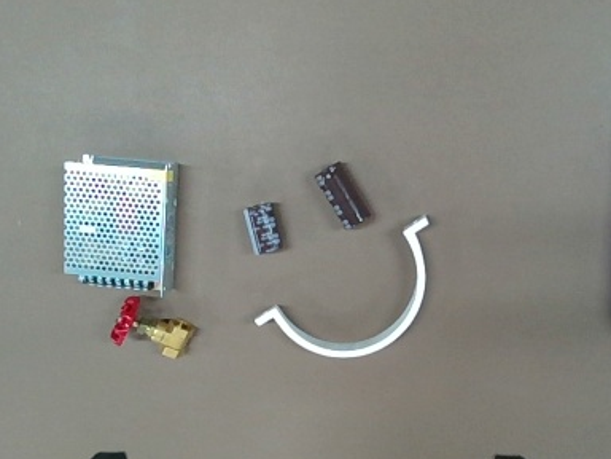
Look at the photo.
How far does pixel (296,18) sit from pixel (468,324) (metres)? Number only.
0.347
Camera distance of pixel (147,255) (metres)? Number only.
0.608
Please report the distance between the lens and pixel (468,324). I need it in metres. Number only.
0.620
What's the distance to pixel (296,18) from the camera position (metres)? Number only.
0.599
